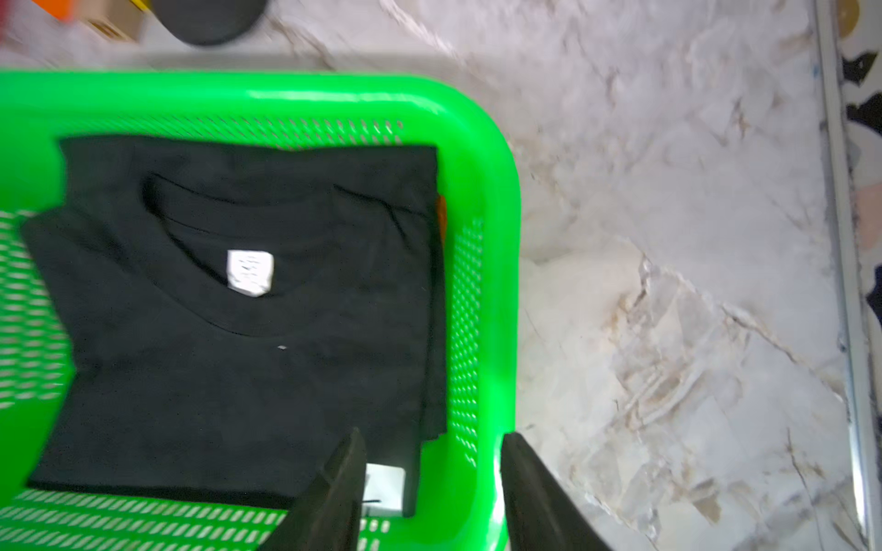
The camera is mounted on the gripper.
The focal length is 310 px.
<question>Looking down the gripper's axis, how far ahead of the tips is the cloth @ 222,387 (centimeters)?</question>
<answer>10.5</answer>
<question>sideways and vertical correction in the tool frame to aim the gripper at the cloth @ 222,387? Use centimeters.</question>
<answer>left: 15.9 / down: 8.4</answer>
